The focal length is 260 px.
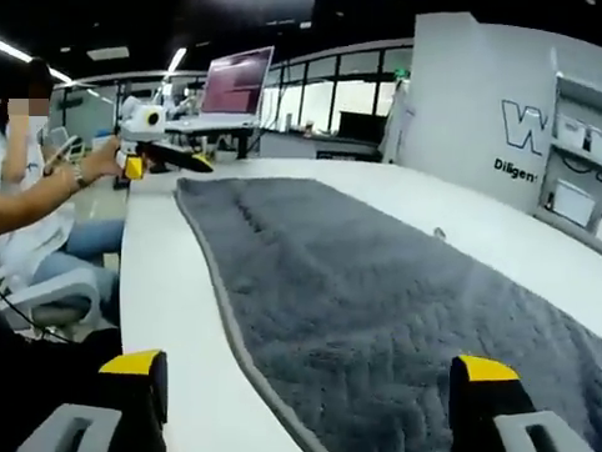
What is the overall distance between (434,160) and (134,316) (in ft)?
9.75

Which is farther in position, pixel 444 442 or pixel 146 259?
pixel 146 259

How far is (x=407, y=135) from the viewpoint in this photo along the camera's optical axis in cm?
270.7

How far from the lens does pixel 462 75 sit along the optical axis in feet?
6.84

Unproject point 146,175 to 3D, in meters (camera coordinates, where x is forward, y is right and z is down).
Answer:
(0.581, -0.390, -0.132)

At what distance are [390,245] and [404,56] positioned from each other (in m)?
4.14

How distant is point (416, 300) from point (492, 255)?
24.7 centimetres

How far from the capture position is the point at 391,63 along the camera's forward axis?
11.117 ft

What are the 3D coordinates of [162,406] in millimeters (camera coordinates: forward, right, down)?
(70, -51, 65)

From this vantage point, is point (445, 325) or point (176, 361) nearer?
point (176, 361)

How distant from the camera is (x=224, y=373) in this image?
13.8 cm

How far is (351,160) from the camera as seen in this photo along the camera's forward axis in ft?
8.85

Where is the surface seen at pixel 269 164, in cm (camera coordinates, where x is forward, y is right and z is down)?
(82.3, -10.1, -19.7)

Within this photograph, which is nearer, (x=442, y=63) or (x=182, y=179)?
(x=182, y=179)

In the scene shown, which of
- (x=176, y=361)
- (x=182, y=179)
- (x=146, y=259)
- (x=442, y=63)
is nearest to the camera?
(x=176, y=361)

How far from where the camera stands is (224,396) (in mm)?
122

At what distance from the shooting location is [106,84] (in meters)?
4.47

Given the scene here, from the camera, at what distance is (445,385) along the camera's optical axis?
12.6cm

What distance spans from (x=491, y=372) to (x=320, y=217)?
33.0 cm

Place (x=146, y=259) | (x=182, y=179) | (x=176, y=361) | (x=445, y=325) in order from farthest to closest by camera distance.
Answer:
1. (x=182, y=179)
2. (x=146, y=259)
3. (x=445, y=325)
4. (x=176, y=361)

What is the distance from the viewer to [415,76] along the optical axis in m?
2.48

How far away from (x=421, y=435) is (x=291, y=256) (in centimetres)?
20.5

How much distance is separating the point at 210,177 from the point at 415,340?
54.9cm
